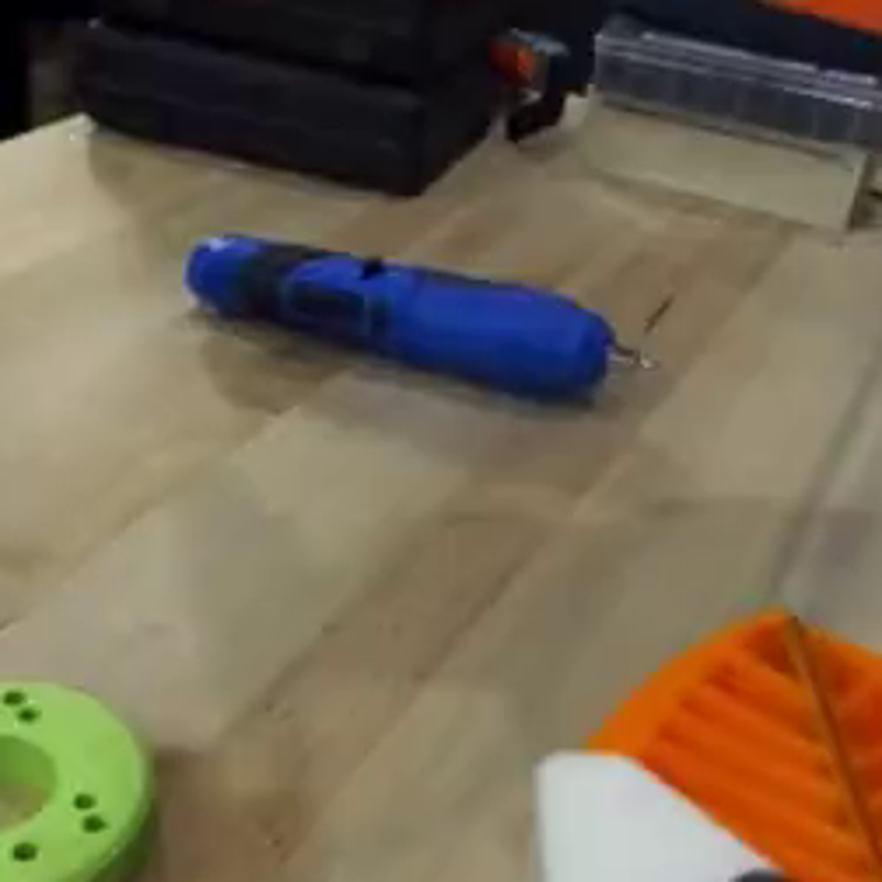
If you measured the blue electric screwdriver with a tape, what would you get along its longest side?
0.208 m
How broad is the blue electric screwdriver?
0.041 m
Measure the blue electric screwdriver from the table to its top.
0.041 m
